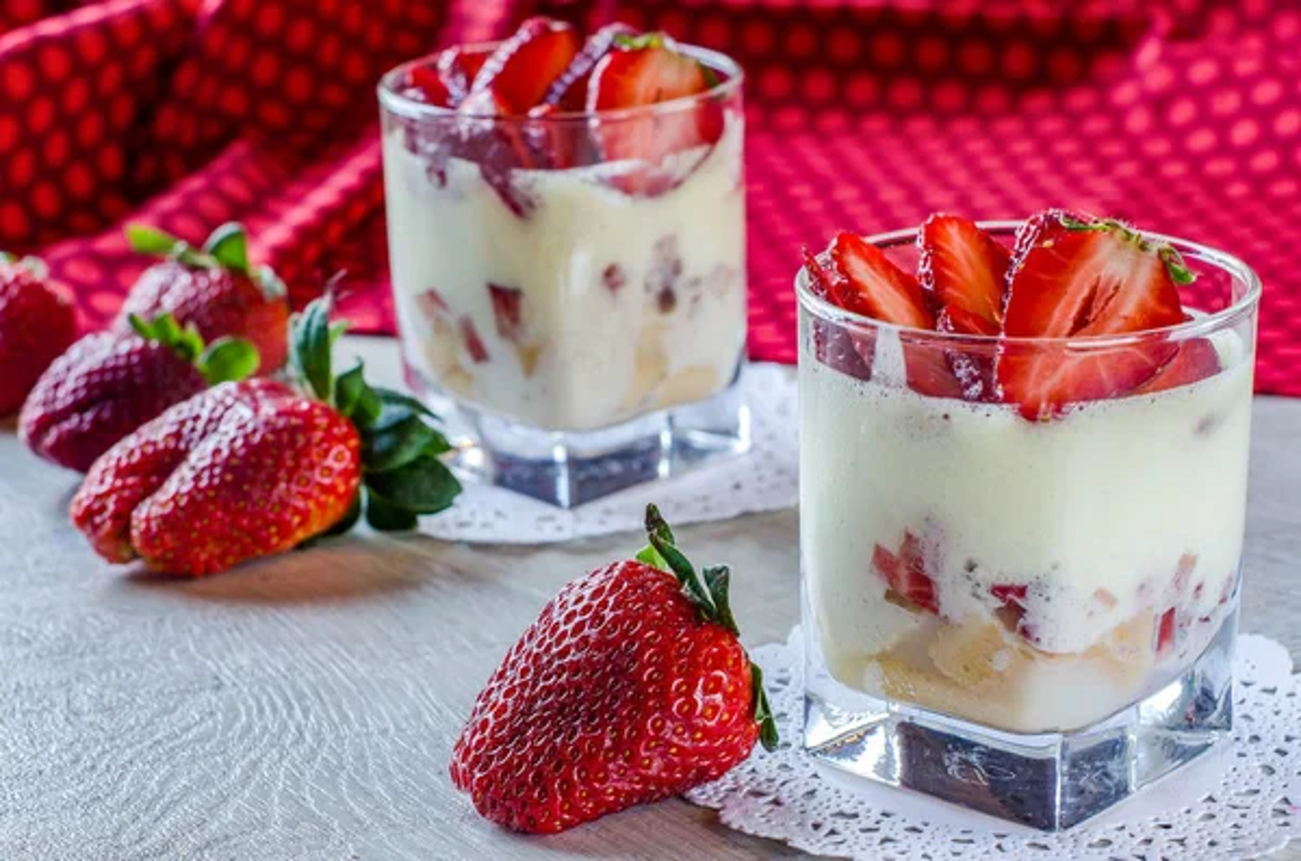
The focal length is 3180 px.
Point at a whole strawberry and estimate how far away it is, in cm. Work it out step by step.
Location: (263, 467)
Opposite edges: (72, 515), (432, 428)
Size in the image = √((432 - 72)² + (515 - 428)²) = 370 px
Real size ≈ 7.1 cm
Depth = focal length · real size / size in the image = 3180 · 7.1 / 370 = 61.0 cm
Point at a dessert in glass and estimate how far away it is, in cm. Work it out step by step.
Location: (1022, 506)
Opposite edges: (1009, 818), (1031, 220)
Size in the image = √((1031 - 1009)² + (818 - 220)²) = 598 px
Real size ≈ 9.1 cm
Depth = focal length · real size / size in the image = 3180 · 9.1 / 598 = 48.4 cm
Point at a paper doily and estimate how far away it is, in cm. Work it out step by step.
Location: (673, 495)
Opposite edges: (421, 530), (794, 443)
Size in the image = √((794 - 421)² + (530 - 443)²) = 383 px
Real size ≈ 7.7 cm
Depth = focal length · real size / size in the image = 3180 · 7.7 / 383 = 63.9 cm
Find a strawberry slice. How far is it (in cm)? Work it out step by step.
Location: (1085, 306)
Opposite edges: (1024, 415), (1132, 230)
Size in the image = √((1132 - 1024)² + (415 - 230)²) = 214 px
Real size ≈ 3.2 cm
Depth = focal length · real size / size in the image = 3180 · 3.2 / 214 = 47.6 cm
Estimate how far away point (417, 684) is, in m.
0.56
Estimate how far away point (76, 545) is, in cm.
62.7
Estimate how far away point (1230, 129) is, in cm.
83.0
